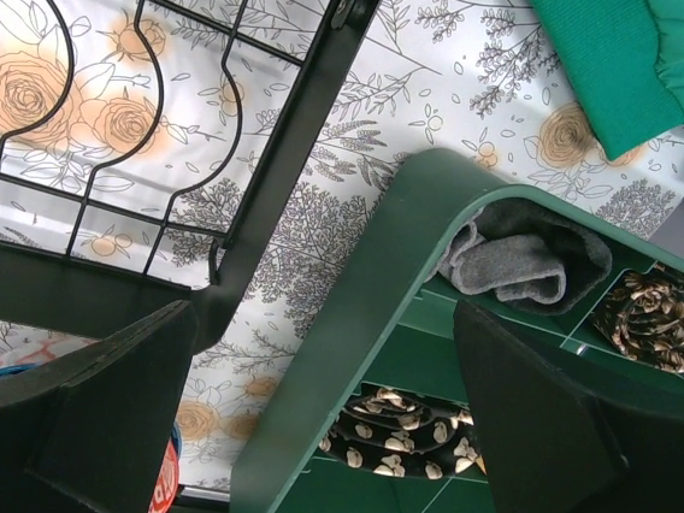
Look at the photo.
Depth difference? the point at x=193, y=136 vs. the point at x=140, y=402. Give it in millimetres. No need to be exact. Leave out the unit. Answer: 122
Which is further off, the point at x=438, y=277 or the point at x=23, y=431? Answer: point at x=438, y=277
depth of the point at x=24, y=35
Give it in millimetres. No need to be exact. Leave out the unit. Answer: 191
Given 140 millimetres, is the point at x=387, y=416 nearer the camera than that? Yes or no? Answer: No
Give the 3D distance separating the point at x=438, y=277 and the point at x=193, y=136. Give it in millimetres. No need to be exact. Leave out the unit. Answer: 140
How far does the camera sit from the point at x=577, y=46, in millimetres? No need to be exact. Leave out the unit. Answer: 216
what is distance between the point at x=140, y=402 and the point at x=23, y=431
Give it in millimetres. No need to be exact. Leave out the unit. Answer: 41
